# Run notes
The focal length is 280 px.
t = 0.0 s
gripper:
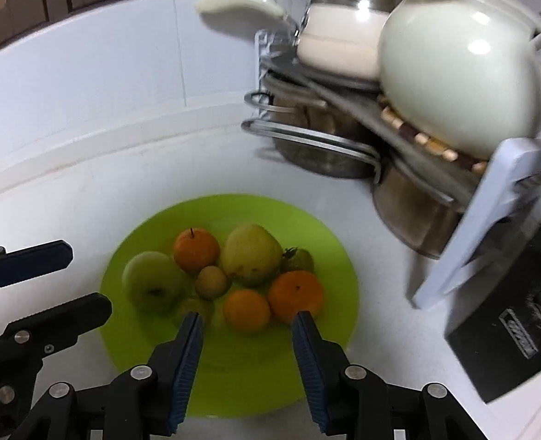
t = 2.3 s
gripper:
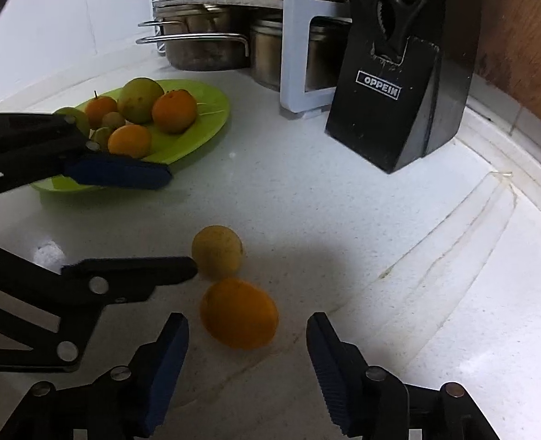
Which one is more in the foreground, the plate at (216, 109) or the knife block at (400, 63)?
the knife block
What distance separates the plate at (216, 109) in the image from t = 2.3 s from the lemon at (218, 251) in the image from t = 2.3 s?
0.172 m
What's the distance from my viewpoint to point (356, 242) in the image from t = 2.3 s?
0.179 m
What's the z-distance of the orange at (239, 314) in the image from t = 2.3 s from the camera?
0.116 m
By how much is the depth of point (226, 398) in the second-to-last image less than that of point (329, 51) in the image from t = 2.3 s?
0.122 m
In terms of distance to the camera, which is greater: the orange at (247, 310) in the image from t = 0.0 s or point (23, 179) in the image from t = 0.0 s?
point (23, 179) in the image from t = 0.0 s
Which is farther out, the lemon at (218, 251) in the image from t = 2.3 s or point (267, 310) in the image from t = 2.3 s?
the lemon at (218, 251) in the image from t = 2.3 s
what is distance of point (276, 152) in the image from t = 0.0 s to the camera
0.419 m
